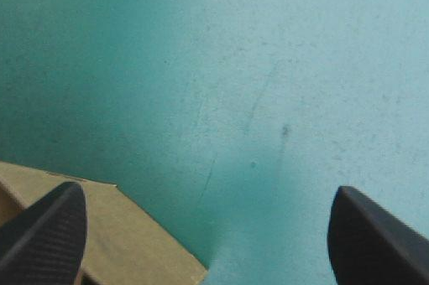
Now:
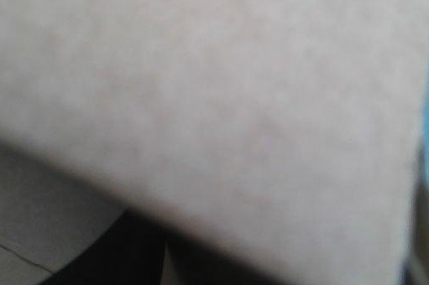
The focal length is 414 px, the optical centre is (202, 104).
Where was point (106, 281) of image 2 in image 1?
on the gripper
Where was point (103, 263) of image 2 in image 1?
on the gripper
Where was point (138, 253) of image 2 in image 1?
on the gripper
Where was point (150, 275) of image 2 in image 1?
on the gripper
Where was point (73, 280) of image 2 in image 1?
on the gripper
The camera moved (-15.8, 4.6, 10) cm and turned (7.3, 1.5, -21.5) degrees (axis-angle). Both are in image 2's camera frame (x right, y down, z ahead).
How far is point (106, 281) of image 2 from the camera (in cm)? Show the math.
Same point in image 1: it moves with the camera, so can't triangulate
Estimated depth ≈ 7.5 cm
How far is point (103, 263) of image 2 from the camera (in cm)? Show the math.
Same point in image 1: it moves with the camera, so can't triangulate
Estimated depth ≈ 7.9 cm
